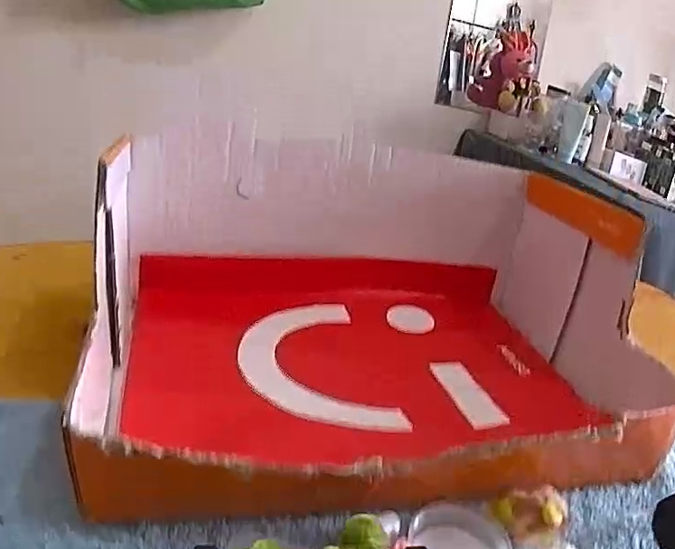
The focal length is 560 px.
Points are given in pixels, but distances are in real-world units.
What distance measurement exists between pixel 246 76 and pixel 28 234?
25.11 inches

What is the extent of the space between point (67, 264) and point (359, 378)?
263mm

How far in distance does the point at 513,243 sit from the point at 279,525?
0.287 metres

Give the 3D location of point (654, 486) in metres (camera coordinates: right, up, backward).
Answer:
(0.167, -0.098, -0.239)

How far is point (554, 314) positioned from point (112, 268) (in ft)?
0.881

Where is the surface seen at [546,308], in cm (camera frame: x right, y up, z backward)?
(14.0, -1.8, -35.5)

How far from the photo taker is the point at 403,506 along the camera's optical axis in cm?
19.5

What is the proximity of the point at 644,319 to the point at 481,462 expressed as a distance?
1.304ft

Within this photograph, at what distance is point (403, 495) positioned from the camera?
187mm

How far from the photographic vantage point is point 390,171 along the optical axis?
36.8cm

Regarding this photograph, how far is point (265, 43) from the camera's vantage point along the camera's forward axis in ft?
3.971

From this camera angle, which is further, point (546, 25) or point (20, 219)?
point (546, 25)

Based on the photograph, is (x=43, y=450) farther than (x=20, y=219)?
No

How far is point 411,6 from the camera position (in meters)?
1.256

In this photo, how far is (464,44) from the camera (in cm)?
133.6

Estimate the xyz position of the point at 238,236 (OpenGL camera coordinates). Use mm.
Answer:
(-63, 26, -355)

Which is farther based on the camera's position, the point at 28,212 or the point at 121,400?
the point at 28,212

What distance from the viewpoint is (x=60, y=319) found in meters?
0.325

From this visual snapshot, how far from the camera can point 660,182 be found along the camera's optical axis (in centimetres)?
127.5

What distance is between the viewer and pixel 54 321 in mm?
321

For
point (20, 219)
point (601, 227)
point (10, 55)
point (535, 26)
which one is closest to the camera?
point (601, 227)

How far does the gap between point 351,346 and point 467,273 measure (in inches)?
5.03

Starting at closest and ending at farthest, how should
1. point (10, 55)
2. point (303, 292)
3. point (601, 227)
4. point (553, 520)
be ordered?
point (553, 520) → point (601, 227) → point (303, 292) → point (10, 55)
